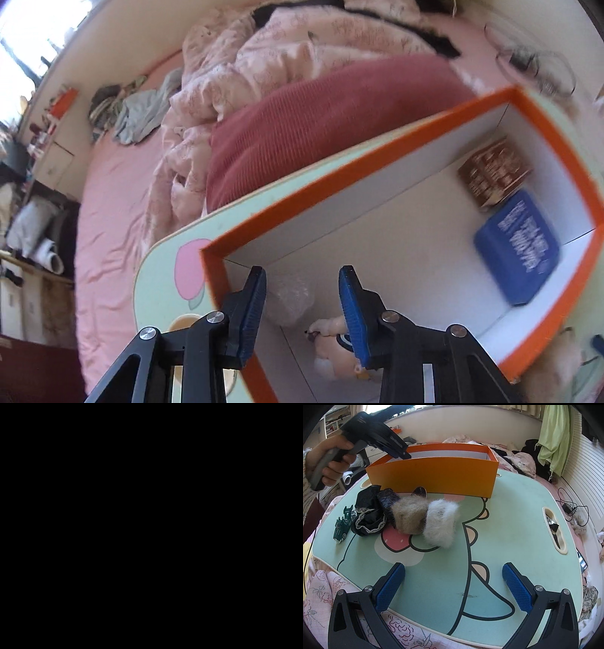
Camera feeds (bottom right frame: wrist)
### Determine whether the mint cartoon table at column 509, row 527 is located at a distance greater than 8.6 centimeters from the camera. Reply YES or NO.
YES

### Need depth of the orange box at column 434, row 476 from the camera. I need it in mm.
It's 162 millimeters away.

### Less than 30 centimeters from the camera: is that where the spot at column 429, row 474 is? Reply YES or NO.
YES

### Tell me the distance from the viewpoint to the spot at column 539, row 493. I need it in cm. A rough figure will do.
That's 20 centimeters.

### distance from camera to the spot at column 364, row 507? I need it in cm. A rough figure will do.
Somewhere near 12 centimeters.

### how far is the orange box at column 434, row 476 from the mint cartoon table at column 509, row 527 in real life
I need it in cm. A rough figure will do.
About 13 centimeters, straight-line.

